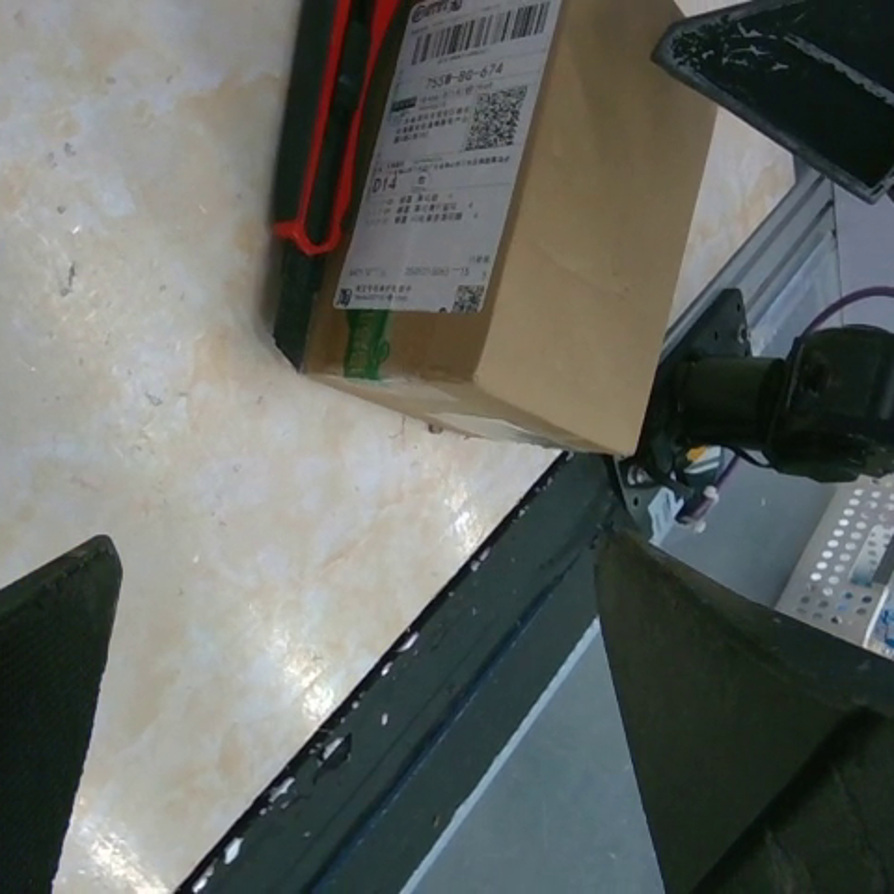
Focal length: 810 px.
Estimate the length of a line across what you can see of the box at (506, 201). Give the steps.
Real span ~ 13.9 cm
Opposite edges: (362, 165), (682, 245)
Span in the image = sqrt((682 - 362)**2 + (245 - 165)**2) = 330 px
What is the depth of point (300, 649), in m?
0.359
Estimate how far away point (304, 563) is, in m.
0.354
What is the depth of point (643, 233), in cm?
32.3
